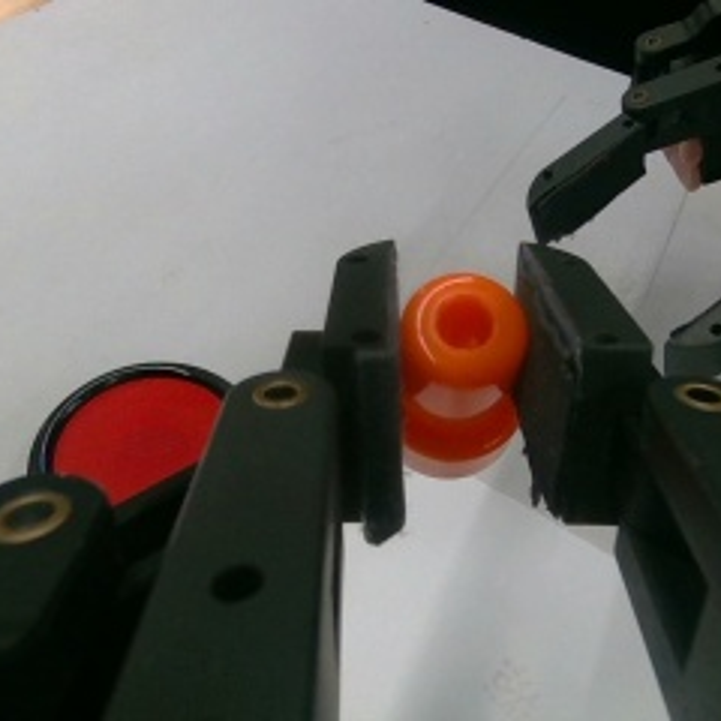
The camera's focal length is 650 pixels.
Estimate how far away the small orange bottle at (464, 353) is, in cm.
11.8
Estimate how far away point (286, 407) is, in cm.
7.7
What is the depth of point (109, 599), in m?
0.06
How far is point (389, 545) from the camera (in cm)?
20.9
